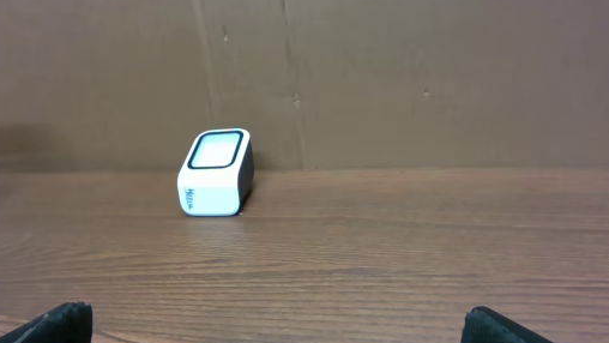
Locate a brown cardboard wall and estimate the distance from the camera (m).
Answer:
(439, 65), 0.547 m

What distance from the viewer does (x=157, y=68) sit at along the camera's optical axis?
0.643 metres

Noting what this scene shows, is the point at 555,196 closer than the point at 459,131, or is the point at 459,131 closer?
the point at 555,196

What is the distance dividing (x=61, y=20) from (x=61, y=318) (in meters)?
0.738

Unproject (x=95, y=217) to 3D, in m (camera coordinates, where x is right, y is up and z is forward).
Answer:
(-0.320, -0.070, 0.570)

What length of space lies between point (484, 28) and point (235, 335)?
0.475m

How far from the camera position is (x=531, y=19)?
1.654 ft

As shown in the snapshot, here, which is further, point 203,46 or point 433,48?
point 203,46

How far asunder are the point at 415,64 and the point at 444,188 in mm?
177

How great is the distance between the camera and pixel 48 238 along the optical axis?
52.6 centimetres

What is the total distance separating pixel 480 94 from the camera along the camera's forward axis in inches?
21.72

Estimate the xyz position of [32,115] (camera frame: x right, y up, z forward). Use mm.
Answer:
(-548, 113, 747)

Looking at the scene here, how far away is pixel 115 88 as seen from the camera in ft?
2.225

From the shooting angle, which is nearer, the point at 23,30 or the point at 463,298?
the point at 463,298

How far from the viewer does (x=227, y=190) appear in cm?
51.3

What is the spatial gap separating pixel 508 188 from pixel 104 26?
0.666 meters

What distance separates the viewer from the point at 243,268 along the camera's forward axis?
0.422 m

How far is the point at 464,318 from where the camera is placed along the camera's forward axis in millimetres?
330
